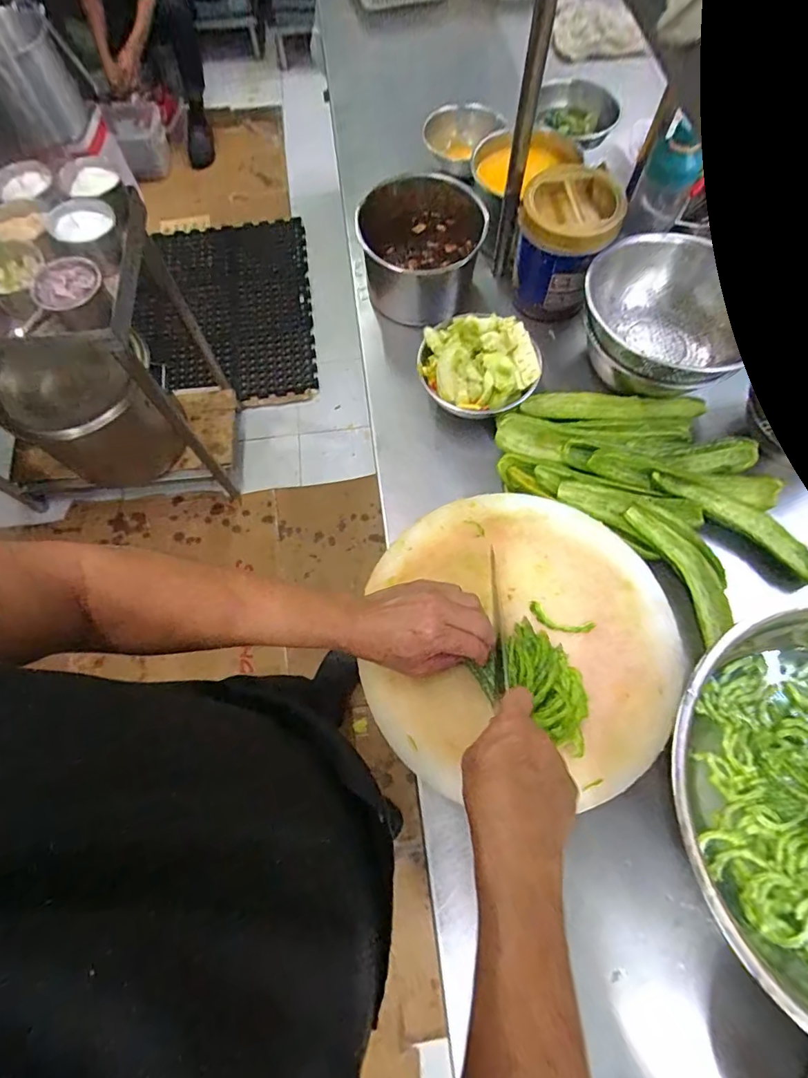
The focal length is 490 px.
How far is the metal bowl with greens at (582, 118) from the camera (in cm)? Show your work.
Opposite edges: (541, 85), (615, 125)
Actual size ~ 15.4 cm
Size in pixels = sqrt((615 - 541)**2 + (125 - 85)**2) = 84 px
Distance = focal length * actual size / size in pixels = 490 * 15.4 / 84 = 89.8 cm
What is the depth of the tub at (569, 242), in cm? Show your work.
Opposite edges: (584, 164), (541, 322)
Actual size ~ 24.9 cm
Size in pixels = sqrt((584 - 541)**2 + (322 - 164)**2) = 164 px
Distance = focal length * actual size / size in pixels = 490 * 24.9 / 164 = 74.4 cm
